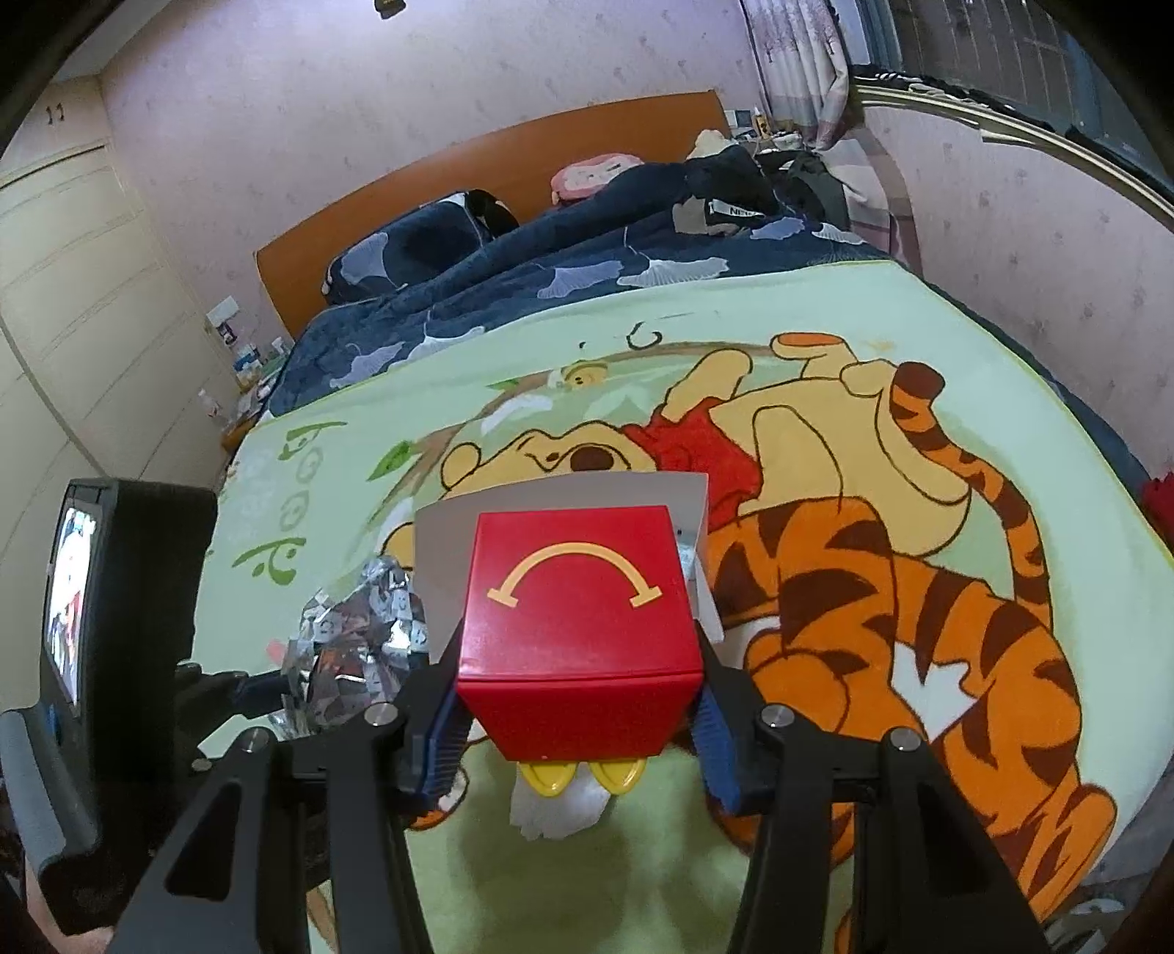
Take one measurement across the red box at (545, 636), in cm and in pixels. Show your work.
Physical size: about 5.0 cm
Edge pixels: (462, 640), (695, 630)
Size in pixels = sqrt((695 - 462)^2 + (640 - 630)^2) = 233 px
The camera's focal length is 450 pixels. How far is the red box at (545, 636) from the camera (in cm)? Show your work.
Depth = focal length * physical size / size in pixels = 450 * 5.0 / 233 = 9.7 cm
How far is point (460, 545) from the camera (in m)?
0.278
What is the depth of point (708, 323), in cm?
68.4
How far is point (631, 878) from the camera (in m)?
0.254
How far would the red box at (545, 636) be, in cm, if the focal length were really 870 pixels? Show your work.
Depth = focal length * physical size / size in pixels = 870 * 5.0 / 233 = 18.7 cm
